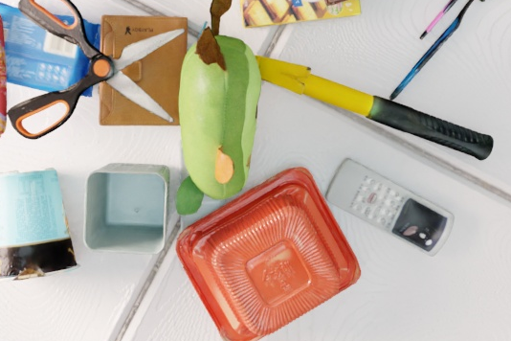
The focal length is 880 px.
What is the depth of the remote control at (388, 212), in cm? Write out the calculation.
Edge pixels: (332, 178), (446, 235)
True size across the view ≈ 15.1 cm
Size in the image = √((446 - 332)² + (235 - 178)²) = 127 px
Depth = focal length × true size / size in the image = 880 × 15.1 / 127 = 104.6 cm
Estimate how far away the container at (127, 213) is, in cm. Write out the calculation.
Edge pixels: (128, 164), (128, 251)
True size across the view ≈ 10.0 cm
Size in the image = 251 - 164 = 87 px
Depth = focal length × true size / size in the image = 880 × 10.0 / 87 = 101.1 cm
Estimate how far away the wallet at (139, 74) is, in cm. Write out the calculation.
Edge pixels: (143, 16), (143, 125)
True size across the view ≈ 12.8 cm
Size in the image = 125 - 16 = 109 px
Depth = focal length × true size / size in the image = 880 × 12.8 / 109 = 103.3 cm
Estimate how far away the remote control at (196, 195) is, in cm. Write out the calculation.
Edge pixels: (176, 211), (233, 159)
True size across the view ≈ 9.1 cm
Size in the image = √((233 - 176)² + (211 - 159)²) = 77 px
Depth = focal length × true size / size in the image = 880 × 9.1 / 77 = 104.0 cm
